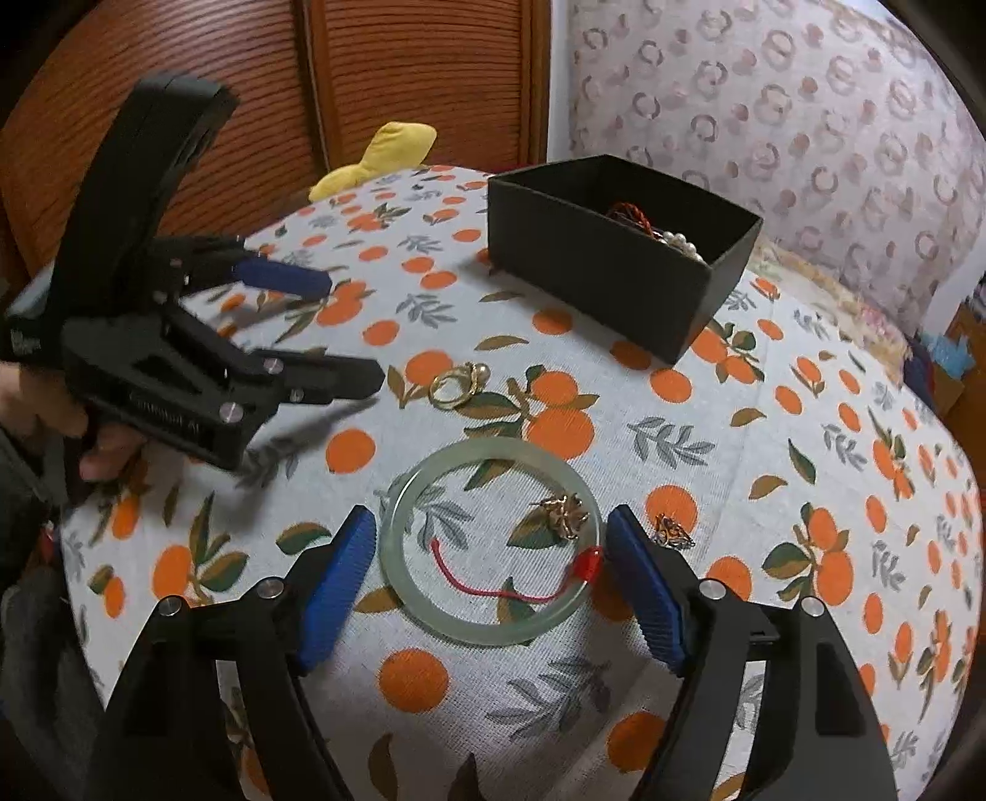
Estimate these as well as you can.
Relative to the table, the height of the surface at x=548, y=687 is 0 cm.
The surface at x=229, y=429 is 5 cm above the table.
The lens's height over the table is 12 cm.
